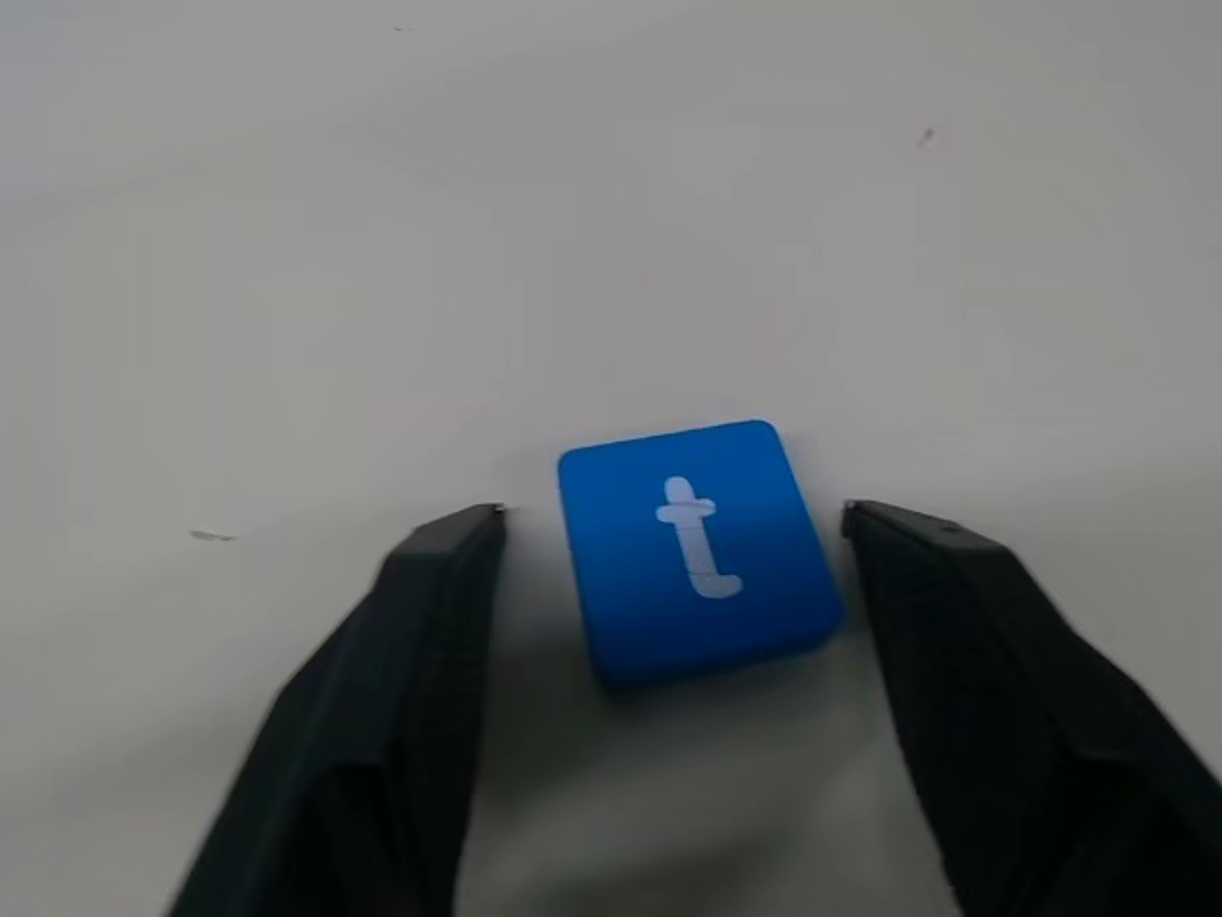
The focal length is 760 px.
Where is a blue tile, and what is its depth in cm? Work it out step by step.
Position in the image: (697, 554)
Edge pixels: (576, 573), (813, 527)
Apparent size = sqrt((813 - 576)^2 + (573 - 527)^2) = 241 px
Actual size ≈ 3.1 cm
Distance = focal length * actual size / apparent size = 760 * 3.1 / 241 = 9.8 cm
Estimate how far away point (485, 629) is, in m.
0.087
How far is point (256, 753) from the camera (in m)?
0.062
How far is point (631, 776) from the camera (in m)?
0.092
